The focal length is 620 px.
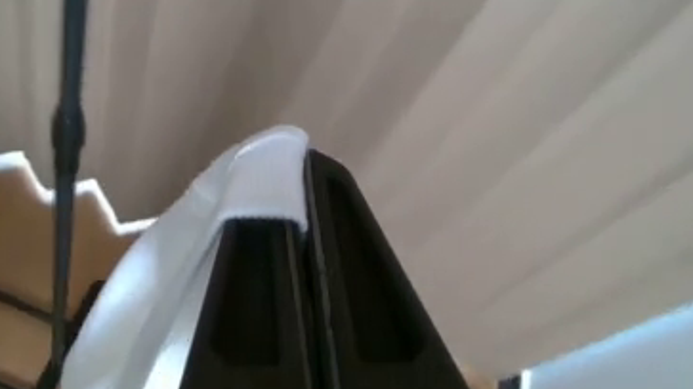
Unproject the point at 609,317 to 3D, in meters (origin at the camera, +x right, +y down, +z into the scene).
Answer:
(0.491, 0.234, 1.267)

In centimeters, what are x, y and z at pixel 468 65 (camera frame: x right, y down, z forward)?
(16.0, -17.3, 87.1)

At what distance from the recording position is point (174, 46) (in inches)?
37.32

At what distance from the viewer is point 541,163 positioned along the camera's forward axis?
0.986 m

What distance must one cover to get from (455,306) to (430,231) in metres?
0.257

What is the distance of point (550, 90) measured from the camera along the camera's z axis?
0.876 meters

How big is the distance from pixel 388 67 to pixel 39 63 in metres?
0.619

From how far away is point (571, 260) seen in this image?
3.803 ft

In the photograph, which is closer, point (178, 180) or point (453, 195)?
point (453, 195)

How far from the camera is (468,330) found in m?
1.421

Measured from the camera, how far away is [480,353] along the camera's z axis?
4.886 feet

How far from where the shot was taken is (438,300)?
1.346m

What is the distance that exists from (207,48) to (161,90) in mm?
123

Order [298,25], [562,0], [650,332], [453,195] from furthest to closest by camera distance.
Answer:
[650,332] → [453,195] → [298,25] → [562,0]

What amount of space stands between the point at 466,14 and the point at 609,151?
305 mm

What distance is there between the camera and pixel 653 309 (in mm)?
1221

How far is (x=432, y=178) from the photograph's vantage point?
3.485ft

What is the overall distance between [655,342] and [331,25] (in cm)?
84.4

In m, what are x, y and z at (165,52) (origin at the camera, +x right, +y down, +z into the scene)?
(-0.288, -0.227, 0.957)

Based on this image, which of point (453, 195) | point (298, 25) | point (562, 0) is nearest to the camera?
point (562, 0)

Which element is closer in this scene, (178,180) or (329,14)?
(329,14)

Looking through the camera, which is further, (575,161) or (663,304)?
(663,304)

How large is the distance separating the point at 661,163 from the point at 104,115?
93.1cm
